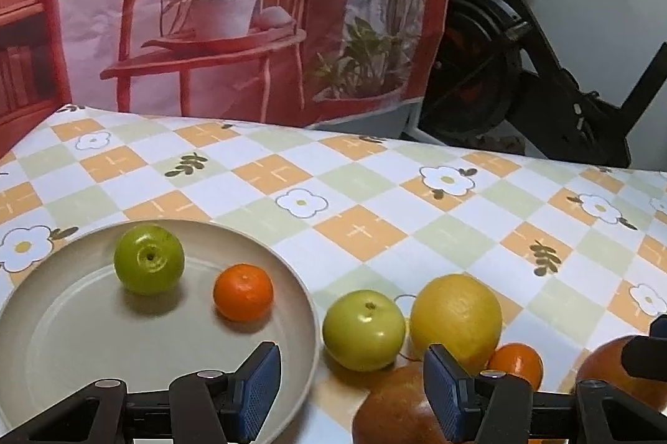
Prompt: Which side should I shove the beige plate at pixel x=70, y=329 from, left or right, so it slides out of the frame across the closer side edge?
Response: right

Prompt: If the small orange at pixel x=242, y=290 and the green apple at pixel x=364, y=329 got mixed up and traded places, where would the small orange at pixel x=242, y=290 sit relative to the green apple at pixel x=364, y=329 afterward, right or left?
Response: right

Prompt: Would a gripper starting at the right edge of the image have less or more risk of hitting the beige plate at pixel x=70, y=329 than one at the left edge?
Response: less

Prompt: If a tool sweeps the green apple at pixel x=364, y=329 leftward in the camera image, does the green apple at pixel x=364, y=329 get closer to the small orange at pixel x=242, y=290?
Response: yes

